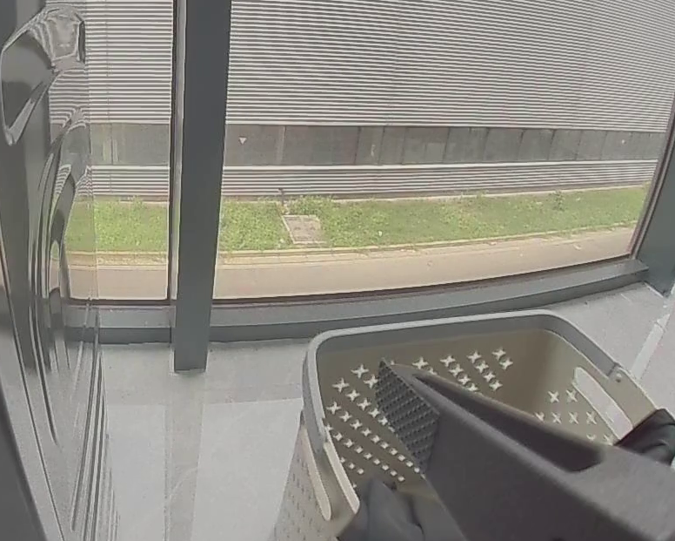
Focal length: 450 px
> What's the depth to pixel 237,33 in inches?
27.5 inches.
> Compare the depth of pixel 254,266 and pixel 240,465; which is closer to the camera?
Pixel 240,465.
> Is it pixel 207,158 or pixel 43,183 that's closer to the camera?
Pixel 43,183.
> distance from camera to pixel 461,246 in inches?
46.4 inches.
